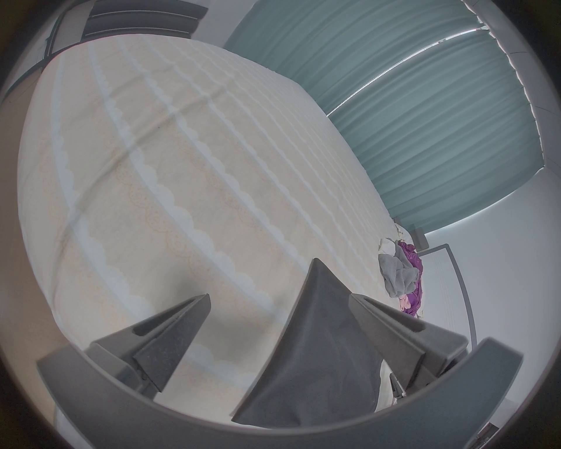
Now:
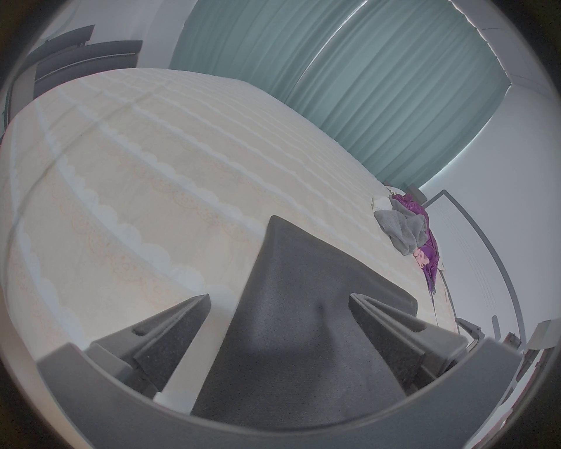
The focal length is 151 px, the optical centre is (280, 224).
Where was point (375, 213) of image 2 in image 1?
[379, 256]
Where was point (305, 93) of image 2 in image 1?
[350, 112]
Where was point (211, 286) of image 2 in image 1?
[276, 305]
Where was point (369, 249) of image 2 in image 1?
[366, 289]
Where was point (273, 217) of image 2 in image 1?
[315, 259]
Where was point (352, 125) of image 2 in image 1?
[384, 156]
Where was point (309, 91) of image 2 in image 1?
[355, 111]
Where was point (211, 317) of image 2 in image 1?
[274, 325]
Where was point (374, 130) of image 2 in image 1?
[402, 168]
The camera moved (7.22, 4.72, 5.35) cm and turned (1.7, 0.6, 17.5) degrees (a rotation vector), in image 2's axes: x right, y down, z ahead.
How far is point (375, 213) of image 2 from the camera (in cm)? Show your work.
Match in image 1: (379, 256)
Lens distortion: too large to triangulate
Estimated depth ≈ 41.5 cm
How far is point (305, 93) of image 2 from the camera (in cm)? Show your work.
Match in image 1: (350, 112)
Lens distortion: too large to triangulate
Estimated depth ≈ 109.2 cm
